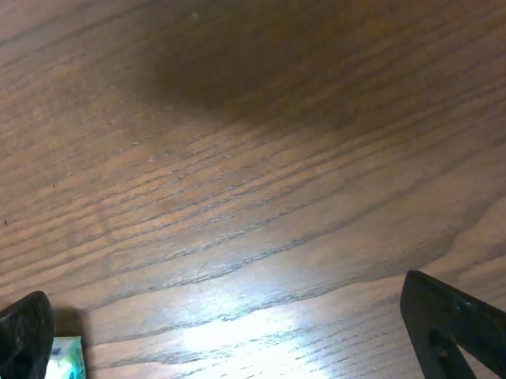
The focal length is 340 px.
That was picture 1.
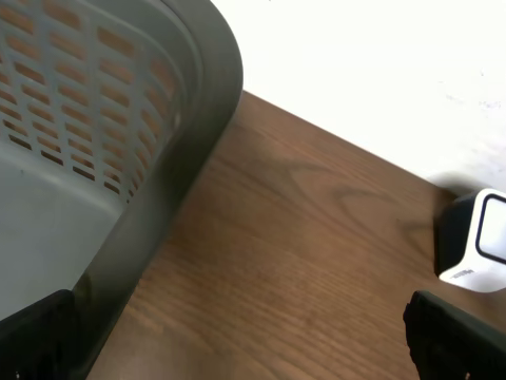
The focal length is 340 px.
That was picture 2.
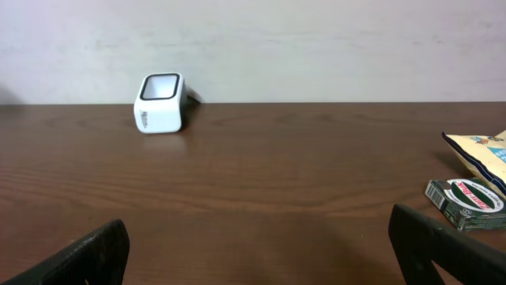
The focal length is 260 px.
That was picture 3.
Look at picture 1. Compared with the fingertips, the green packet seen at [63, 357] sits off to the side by 8.1 cm left.
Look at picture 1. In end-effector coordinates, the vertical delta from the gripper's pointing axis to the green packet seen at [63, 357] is 8.6 cm down.
